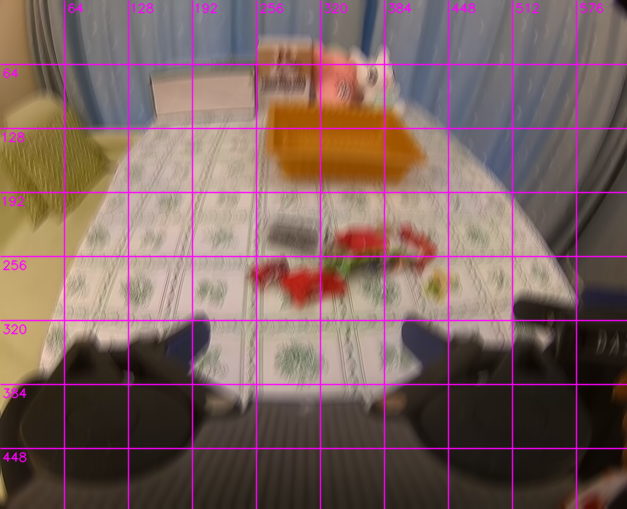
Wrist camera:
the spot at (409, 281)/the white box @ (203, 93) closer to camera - The spot at (409, 281).
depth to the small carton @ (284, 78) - 0.628 m.
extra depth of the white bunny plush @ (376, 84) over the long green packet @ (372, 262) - 0.285 m.
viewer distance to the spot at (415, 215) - 0.446 m.
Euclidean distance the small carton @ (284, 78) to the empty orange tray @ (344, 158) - 0.349 m.
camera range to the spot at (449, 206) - 0.472 m.
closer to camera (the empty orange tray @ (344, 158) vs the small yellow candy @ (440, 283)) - The small yellow candy.
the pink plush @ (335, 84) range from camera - 0.655 m.
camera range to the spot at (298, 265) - 0.364 m.
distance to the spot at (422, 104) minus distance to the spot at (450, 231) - 0.465 m.
